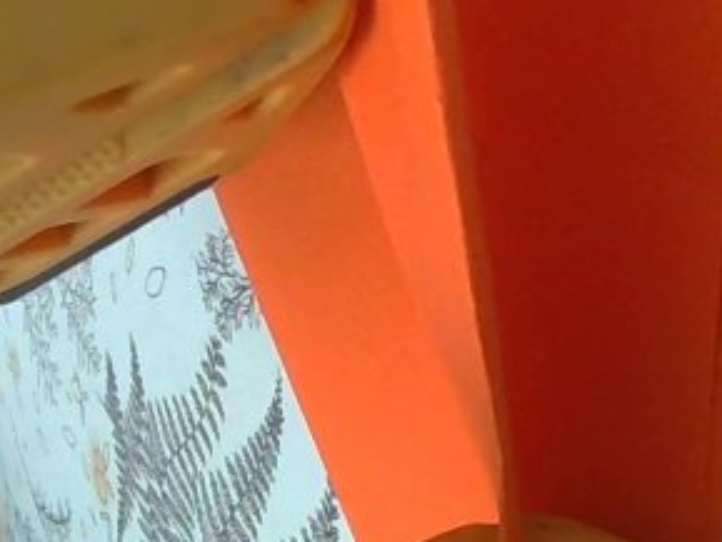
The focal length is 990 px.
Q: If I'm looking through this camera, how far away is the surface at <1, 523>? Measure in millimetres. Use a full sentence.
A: The z-distance from the camera to the surface at <1, 523> is 371 millimetres.
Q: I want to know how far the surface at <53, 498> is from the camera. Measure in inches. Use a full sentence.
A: From the viewpoint of this photo, the surface at <53, 498> is 11.5 inches away.
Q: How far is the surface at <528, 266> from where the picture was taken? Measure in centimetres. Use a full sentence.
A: The range from the camera to the surface at <528, 266> is 8.1 centimetres.
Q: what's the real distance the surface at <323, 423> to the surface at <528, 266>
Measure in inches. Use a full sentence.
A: The 3D distance between the surface at <323, 423> and the surface at <528, 266> comes to 2.5 inches.
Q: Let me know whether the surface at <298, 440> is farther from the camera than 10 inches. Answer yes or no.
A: no
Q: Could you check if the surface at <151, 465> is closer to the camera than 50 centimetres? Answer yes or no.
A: yes
